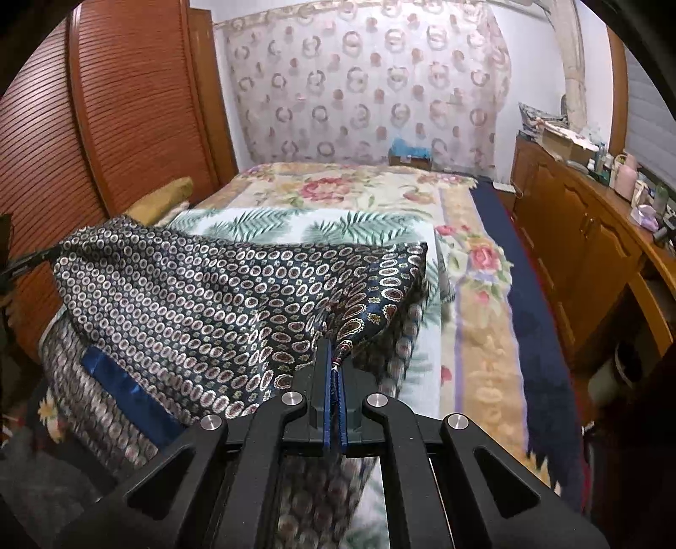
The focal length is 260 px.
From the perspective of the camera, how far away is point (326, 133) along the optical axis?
1.89 meters

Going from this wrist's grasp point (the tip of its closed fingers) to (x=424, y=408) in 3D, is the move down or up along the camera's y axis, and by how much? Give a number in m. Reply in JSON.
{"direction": "down", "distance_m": 0.069}

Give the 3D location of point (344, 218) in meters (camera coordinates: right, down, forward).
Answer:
(0.020, -0.102, 0.417)

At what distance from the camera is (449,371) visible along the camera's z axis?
47.2cm

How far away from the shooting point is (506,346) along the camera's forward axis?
491mm

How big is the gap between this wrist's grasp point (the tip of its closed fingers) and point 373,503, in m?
0.13

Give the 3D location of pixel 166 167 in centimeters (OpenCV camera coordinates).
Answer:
(-82.5, -56.8, 101.5)

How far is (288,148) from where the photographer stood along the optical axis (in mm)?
2020

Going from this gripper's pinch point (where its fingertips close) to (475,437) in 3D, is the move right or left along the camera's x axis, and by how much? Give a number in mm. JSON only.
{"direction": "right", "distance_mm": 38}

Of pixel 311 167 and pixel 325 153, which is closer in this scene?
pixel 311 167

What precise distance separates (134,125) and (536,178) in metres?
2.31

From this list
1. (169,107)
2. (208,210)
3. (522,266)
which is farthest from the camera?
(169,107)

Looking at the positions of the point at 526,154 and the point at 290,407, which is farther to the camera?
the point at 526,154

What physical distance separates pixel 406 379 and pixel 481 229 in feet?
2.85

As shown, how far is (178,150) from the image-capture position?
105.7 centimetres

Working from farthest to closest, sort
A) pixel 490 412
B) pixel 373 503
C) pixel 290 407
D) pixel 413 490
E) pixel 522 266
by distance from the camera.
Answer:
1. pixel 522 266
2. pixel 490 412
3. pixel 373 503
4. pixel 290 407
5. pixel 413 490

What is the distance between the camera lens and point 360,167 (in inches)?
55.31

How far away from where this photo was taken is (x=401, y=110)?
165.5 cm

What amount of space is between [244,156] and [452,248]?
206.7 cm

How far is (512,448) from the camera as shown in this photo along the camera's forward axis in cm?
32.3

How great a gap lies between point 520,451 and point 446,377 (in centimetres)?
23.4

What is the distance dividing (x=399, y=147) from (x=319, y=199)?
3.729 ft

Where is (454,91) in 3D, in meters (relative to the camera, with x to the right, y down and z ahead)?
(0.921, -1.432, 1.413)

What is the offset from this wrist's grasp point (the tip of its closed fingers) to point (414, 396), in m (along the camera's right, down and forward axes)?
(0.068, 0.061, 0.068)

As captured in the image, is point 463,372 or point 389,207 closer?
point 463,372

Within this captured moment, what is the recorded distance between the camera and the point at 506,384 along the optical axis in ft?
1.40

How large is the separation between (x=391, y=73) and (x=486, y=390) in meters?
2.09
